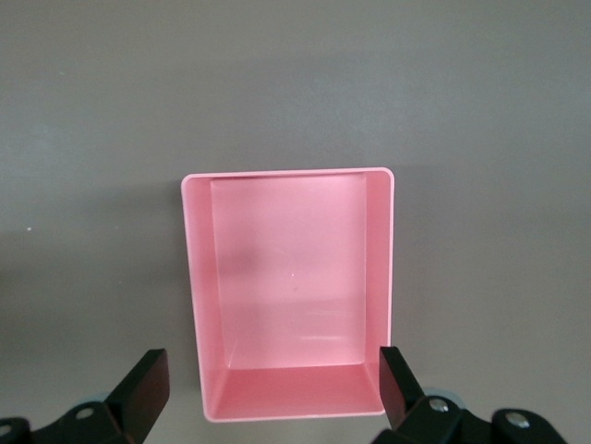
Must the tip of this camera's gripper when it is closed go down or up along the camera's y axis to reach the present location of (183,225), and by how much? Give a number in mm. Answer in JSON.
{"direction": "up", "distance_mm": 57}

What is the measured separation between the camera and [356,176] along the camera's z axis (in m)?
0.50

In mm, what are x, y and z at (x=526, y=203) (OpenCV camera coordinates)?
(333, -28, 514)

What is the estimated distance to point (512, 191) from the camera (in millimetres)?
510

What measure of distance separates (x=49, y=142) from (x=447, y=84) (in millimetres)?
548

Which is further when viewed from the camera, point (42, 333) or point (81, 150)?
point (42, 333)

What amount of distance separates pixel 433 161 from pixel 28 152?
56.1 cm

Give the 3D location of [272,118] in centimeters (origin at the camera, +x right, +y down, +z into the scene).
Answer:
(-3.4, -14.2, 48.4)

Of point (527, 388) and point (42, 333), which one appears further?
point (527, 388)

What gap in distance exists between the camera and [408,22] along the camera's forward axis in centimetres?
46.4

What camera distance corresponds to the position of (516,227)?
52.1cm

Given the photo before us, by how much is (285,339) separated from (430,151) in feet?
1.15

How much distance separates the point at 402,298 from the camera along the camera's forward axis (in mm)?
539

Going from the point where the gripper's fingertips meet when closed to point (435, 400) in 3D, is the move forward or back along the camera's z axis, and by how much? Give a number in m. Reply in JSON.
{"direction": "back", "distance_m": 0.058}

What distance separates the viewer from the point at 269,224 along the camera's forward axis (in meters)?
0.51

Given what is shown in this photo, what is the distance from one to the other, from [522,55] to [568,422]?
0.58m

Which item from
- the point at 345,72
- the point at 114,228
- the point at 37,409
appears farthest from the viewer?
the point at 37,409

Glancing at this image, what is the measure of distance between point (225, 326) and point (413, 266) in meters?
0.30

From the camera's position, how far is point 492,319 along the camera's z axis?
0.55 m

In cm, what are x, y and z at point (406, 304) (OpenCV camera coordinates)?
(16.6, 12.3, 54.1)

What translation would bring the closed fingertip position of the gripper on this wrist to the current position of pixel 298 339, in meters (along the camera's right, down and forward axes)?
(0.013, 0.119, 0.386)

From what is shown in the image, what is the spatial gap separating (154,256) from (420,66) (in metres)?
0.46

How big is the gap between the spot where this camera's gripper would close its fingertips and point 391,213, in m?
0.29

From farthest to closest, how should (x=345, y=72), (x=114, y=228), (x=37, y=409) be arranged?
(x=37, y=409) → (x=114, y=228) → (x=345, y=72)

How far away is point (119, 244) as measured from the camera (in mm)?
515

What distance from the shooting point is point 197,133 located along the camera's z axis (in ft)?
1.59
